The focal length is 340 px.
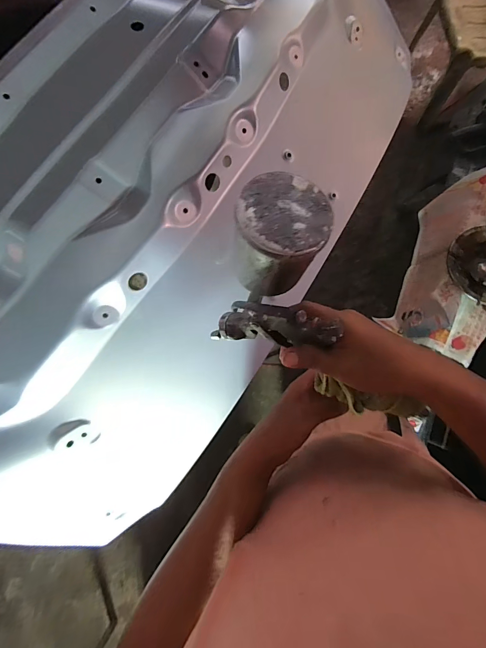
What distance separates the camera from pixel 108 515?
66.4cm

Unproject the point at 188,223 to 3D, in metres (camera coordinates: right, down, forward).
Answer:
(-0.083, -0.171, 0.545)

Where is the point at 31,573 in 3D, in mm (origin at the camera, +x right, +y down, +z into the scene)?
(-778, 912, 1616)

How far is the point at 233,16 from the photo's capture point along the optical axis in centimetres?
52.4

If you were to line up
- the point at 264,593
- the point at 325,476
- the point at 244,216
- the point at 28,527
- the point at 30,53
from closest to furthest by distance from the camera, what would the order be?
the point at 244,216
the point at 264,593
the point at 325,476
the point at 30,53
the point at 28,527

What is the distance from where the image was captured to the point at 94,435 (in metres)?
0.607

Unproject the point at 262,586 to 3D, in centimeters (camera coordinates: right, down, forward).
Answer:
(2.3, 21.7, 33.4)

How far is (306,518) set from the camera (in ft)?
1.243

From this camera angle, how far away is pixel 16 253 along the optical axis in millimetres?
507

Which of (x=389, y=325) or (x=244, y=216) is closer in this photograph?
(x=244, y=216)

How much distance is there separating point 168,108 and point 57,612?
182.7cm

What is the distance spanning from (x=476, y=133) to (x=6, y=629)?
2.508m

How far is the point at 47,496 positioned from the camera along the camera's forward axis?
2.056 ft

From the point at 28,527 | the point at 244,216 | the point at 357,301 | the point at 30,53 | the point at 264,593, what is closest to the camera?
the point at 244,216

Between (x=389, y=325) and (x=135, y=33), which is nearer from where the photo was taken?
(x=135, y=33)

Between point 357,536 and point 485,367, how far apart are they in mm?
1709

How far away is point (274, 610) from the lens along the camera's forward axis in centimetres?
30.7

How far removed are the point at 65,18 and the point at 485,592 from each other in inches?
31.69

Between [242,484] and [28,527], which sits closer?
[242,484]

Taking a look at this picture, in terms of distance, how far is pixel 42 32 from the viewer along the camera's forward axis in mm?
485

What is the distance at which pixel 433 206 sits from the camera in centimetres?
101.6

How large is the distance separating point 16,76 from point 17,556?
180.3 cm

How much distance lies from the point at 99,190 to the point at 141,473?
471 millimetres
